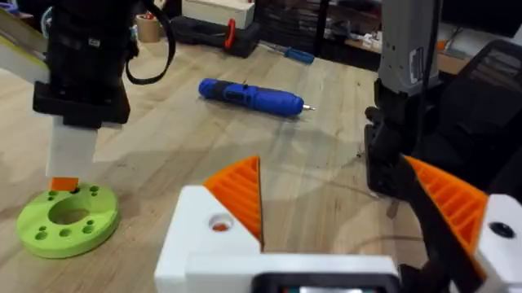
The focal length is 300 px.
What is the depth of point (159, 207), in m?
0.347
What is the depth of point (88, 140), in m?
0.251
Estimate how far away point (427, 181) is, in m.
0.142
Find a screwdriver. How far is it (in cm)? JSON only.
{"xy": [254, 97], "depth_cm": 56.0}
